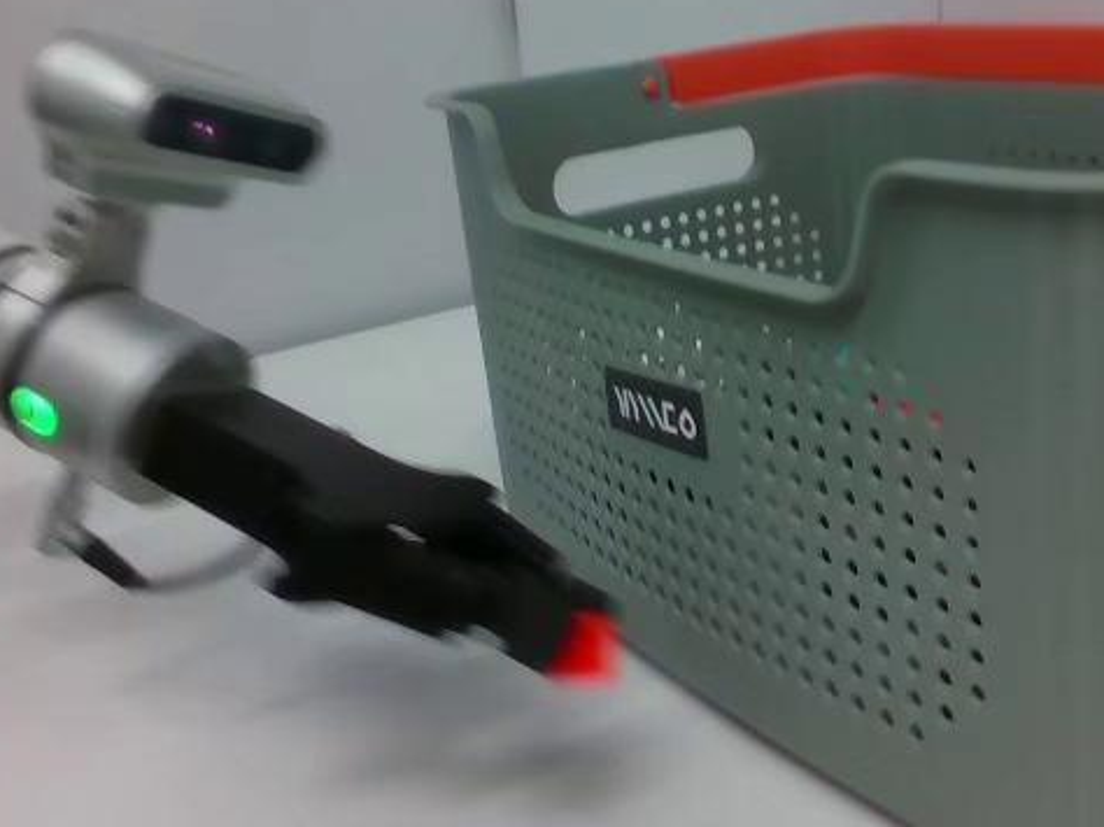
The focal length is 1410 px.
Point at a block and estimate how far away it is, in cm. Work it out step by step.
Position in the image: (583, 644)
Edge pixels: (581, 611), (581, 681)
Span in the image = 681 - 611 = 70 px
Actual span: about 2.1 cm
Distance from the camera = focal length * actual span / span in the image = 1410 * 2.1 / 70 = 42.3 cm
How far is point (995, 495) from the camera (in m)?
0.344
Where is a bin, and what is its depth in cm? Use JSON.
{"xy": [1030, 406], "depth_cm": 32.9}
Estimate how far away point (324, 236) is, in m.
0.968
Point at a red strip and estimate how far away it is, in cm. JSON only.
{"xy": [1030, 61], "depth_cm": 61.7}
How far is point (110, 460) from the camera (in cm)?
46.8
